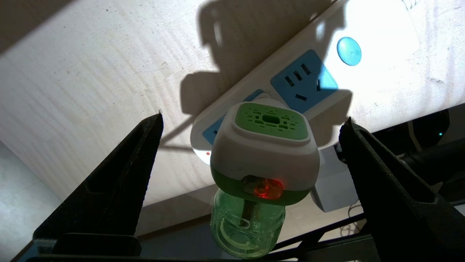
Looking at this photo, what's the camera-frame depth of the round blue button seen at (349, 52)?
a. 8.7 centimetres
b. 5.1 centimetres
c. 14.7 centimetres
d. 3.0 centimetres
c. 14.7 centimetres

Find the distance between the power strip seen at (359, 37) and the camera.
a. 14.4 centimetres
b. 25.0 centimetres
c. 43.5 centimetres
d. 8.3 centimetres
a. 14.4 centimetres

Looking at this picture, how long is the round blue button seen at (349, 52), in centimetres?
1.9 centimetres

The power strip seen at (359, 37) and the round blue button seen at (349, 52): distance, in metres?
0.009 metres

